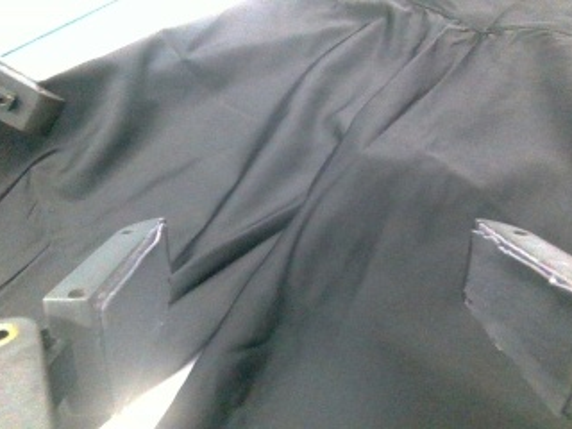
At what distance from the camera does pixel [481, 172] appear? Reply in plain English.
Seen from the camera, pixel [481, 172] lies at a depth of 18.5 cm.
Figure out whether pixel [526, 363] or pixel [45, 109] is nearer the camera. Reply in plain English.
Looking at pixel [45, 109] and pixel [526, 363], the camera sits closer to pixel [526, 363].
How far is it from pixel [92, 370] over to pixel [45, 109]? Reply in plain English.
The estimated distance from pixel [45, 109] to pixel [92, 370] is 18.2 cm.
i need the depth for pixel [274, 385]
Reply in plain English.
The photo places pixel [274, 385] at a depth of 13.6 cm.
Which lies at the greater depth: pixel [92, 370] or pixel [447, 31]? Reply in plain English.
Of pixel [92, 370] and pixel [447, 31], the one sitting further away is pixel [447, 31].
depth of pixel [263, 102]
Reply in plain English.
From the look of it, pixel [263, 102] is 23.4 cm from the camera.
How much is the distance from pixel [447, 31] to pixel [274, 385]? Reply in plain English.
Pixel [274, 385] lies at a distance from pixel [447, 31] of about 25.2 cm.
